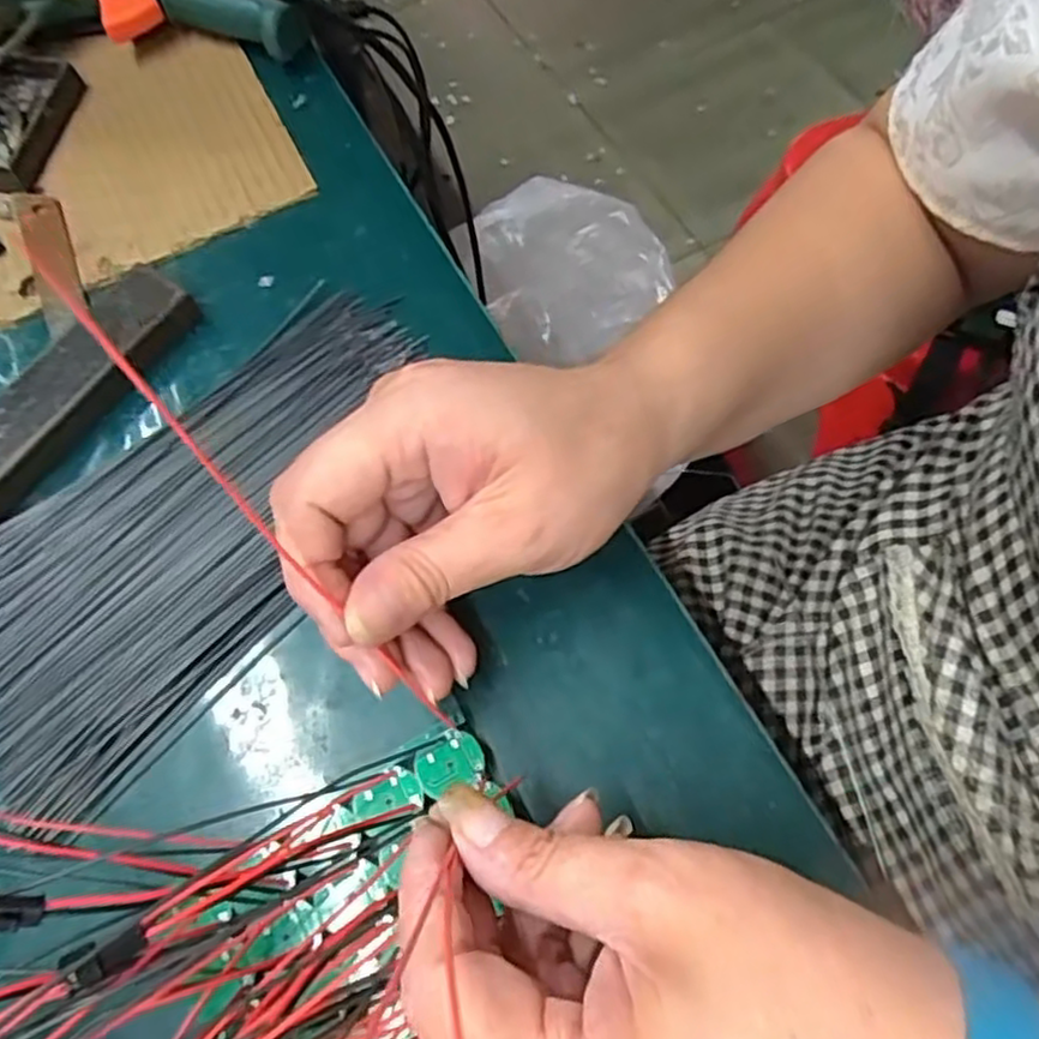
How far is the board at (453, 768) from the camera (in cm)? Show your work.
Endpoints: (414, 774), (483, 751)
Real span: about 2.3 cm
Span in pixels = sqrt((483 - 414)^2 + (774 - 751)^2) = 73 px
Focal length: about 810 px
Distance = focal length * real span / span in pixels = 810 * 2.3 / 73 = 25.5 cm
